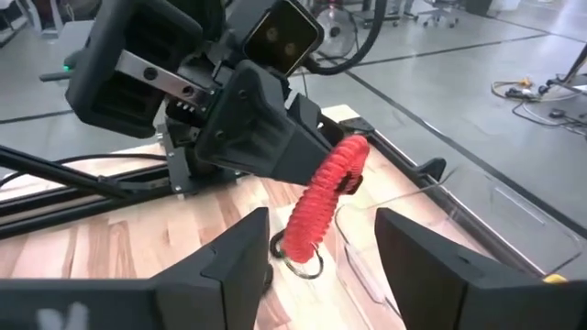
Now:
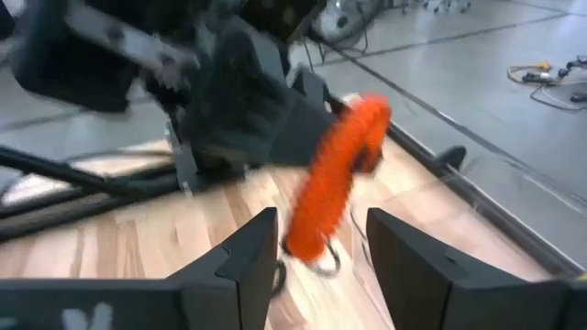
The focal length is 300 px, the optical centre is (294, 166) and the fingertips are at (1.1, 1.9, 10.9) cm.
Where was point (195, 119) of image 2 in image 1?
[208, 140]
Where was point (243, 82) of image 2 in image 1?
[249, 108]
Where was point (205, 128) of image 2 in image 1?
[215, 148]
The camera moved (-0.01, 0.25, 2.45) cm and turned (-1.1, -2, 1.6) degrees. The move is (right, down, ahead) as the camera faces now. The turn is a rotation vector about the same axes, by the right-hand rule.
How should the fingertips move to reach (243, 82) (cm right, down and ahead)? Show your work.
Match in image 1: (249, 108)
Lens distortion: small
Without the rotation = (249, 108) rotated by (1.1, 2, -1.6) degrees = (258, 103)
Parallax in y = 103 - 82 = 21 px
Pixels from centre = 103 - 166 = -63 px
Depth = (focal length * move down - pixels from centre * move ahead) / parallax = (300 * 0.25 - (-63) * 2.45) / 21 = (75 - (-154.35)) / 21 = 229.35 / 21 = 10.9 cm
Right of the camera = (x - centre x) * depth / focal length = (243 - 294) * 10.9 / 300 = -1.9 cm
Down from the camera = (y - centre y) * depth / focal length = (82 - 166) * 10.9 / 300 = -3.1 cm
Offset = (right, down, depth) - fingertips = (-1.9, -3.1, 10.9) - (1.1, 1.9, 10.9) = (-3.0, -5.0, 0.0) cm
Between the fingers? no
